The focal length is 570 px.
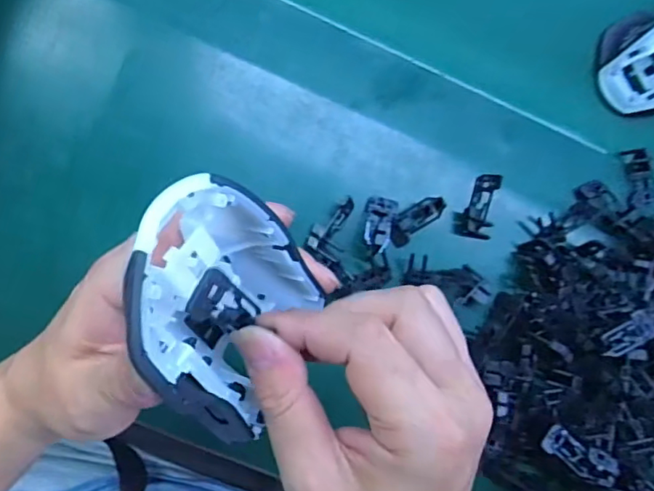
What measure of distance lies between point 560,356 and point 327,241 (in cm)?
17.2

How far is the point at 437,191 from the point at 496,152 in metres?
0.057

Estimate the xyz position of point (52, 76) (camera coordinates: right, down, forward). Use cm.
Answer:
(-18.1, -11.2, 36.4)

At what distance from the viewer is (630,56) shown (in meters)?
0.441

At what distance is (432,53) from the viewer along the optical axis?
1.456 feet

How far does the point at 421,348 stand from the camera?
0.699 ft

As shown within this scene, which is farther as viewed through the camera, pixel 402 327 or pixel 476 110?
pixel 476 110

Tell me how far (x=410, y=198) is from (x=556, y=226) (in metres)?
0.106

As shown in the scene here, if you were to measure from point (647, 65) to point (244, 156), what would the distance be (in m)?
0.304

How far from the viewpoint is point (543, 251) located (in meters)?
0.408

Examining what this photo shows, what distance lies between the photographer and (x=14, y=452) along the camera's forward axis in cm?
26.4

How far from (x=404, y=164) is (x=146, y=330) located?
0.895ft

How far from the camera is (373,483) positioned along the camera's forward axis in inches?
8.06

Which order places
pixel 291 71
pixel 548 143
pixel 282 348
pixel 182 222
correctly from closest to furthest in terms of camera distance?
pixel 182 222, pixel 282 348, pixel 291 71, pixel 548 143

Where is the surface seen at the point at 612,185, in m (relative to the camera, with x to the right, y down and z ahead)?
(0.208, -0.044, 0.440)

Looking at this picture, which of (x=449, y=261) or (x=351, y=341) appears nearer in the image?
(x=351, y=341)

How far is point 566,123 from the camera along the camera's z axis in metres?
0.458

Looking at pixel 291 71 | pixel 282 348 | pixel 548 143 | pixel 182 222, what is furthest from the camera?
pixel 548 143

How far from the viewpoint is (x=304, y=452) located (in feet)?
0.701

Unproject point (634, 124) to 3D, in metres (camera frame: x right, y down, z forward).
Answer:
(0.237, -0.094, 0.468)

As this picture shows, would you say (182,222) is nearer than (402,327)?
Yes

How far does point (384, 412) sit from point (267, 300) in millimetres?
75

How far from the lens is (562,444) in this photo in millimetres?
394
